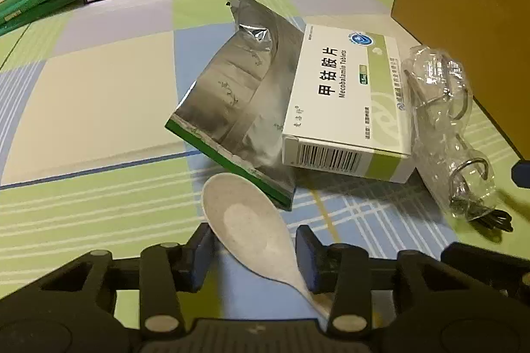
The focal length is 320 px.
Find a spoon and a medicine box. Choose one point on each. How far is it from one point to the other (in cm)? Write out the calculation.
Spoon: pixel (250, 223), depth ≈ 16.4 cm
Medicine box: pixel (345, 103), depth ≈ 17.0 cm
Gap in the image plane ≈ 8.2 cm
Depth gap = 17.0 − 16.4 = 0.6 cm
Distance = √(gap in the image plane² + depth gap²) = √(8.2² + 0.6²) = 8.2 cm
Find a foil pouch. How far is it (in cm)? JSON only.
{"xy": [233, 94], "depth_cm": 17.4}
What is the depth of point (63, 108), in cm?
23.2
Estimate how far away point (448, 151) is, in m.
0.150
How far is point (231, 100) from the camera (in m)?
0.172
